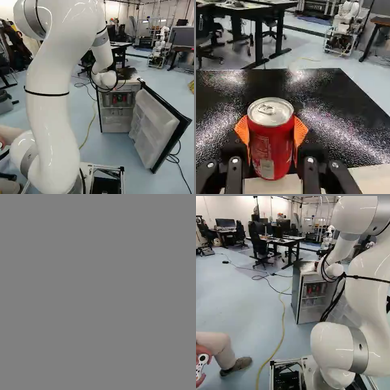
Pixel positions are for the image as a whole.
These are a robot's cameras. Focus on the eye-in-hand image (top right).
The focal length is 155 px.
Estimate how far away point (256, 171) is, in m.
0.210
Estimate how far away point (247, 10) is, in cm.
153.5
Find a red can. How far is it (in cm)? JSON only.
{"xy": [272, 141], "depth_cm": 17.0}
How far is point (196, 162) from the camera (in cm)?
24.1
